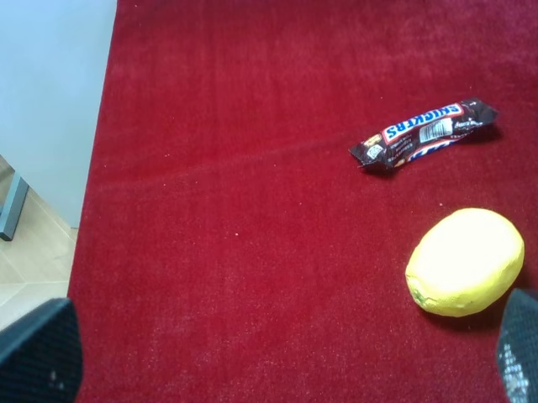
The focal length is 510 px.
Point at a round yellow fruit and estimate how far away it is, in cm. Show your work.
Position in the image: (464, 262)
Edge pixels: (420, 307), (508, 220)
Span in pixels = sqrt((508 - 420)^2 + (307 - 220)^2) = 124 px
True span ≈ 8.0 cm
Depth = focal length * true span / span in pixels = 510 * 8.0 / 124 = 32.9 cm
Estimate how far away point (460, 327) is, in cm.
34.7
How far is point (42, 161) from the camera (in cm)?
100.7
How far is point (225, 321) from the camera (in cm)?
36.4
